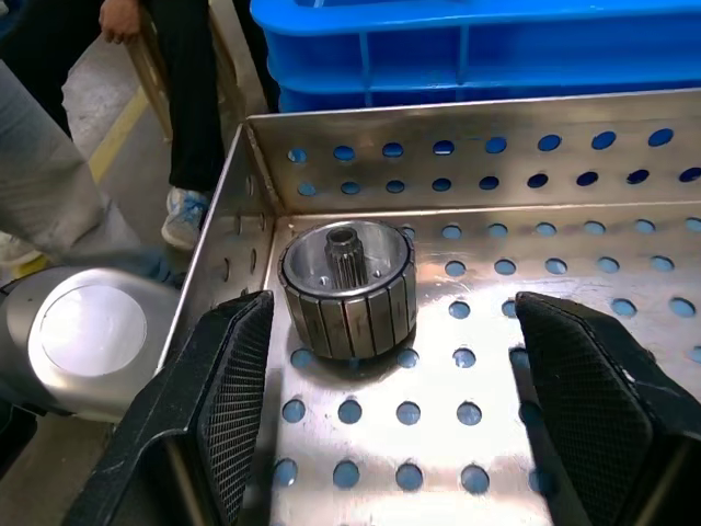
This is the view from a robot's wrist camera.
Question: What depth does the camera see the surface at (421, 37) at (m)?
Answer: approximately 0.11 m

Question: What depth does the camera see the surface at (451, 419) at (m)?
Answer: approximately 0.11 m

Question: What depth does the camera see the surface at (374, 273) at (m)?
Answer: approximately 0.11 m

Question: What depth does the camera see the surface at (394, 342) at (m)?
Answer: approximately 0.11 m

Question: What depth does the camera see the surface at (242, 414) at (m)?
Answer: approximately 0.08 m

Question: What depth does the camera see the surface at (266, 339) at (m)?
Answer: approximately 0.10 m

